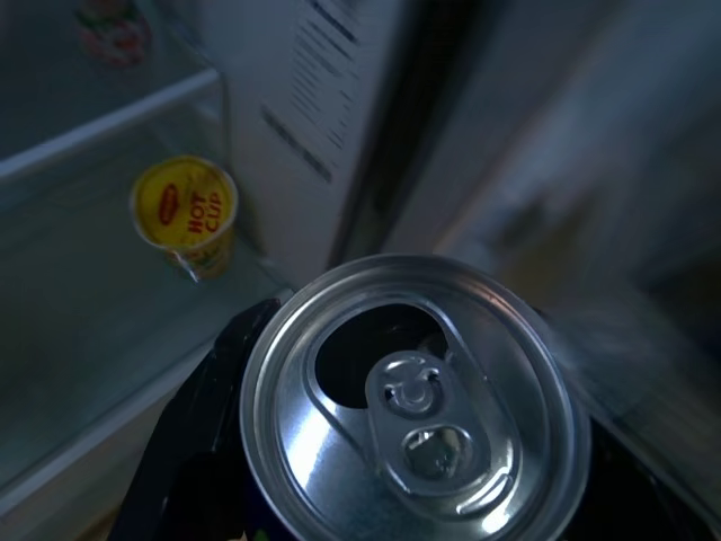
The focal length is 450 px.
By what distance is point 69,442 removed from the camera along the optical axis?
374mm

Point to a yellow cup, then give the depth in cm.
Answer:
(184, 213), 41.8 cm

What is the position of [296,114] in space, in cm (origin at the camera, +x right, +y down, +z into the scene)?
(-4.1, -10.0, 28.7)

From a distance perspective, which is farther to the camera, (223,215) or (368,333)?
(223,215)

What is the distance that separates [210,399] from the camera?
70 millimetres

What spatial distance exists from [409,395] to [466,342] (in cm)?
1.3

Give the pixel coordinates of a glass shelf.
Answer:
(91, 315)

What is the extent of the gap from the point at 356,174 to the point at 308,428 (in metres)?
0.229

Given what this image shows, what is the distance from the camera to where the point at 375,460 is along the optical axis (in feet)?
0.214

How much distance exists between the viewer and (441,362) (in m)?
0.070

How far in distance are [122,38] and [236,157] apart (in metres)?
0.117

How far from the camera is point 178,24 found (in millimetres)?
344

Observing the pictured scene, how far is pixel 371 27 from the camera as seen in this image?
0.203m

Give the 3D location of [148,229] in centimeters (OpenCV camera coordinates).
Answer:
(-19.0, -3.8, 40.2)

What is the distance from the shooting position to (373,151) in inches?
10.33

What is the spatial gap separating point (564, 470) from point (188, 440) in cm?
5.4

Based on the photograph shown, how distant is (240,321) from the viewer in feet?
0.277

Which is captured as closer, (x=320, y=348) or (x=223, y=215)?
(x=320, y=348)

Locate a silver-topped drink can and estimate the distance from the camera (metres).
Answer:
(412, 406), 0.067 metres

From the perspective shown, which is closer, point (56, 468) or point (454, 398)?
point (454, 398)
